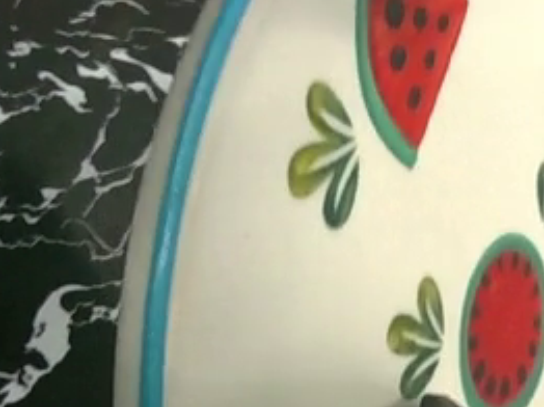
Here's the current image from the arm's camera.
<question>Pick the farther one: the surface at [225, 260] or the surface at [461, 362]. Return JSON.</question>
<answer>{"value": "surface at [461, 362]"}</answer>
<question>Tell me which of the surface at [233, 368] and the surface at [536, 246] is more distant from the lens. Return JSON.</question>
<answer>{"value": "surface at [536, 246]"}</answer>
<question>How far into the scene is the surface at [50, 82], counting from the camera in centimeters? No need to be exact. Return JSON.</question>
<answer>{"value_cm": 35}</answer>
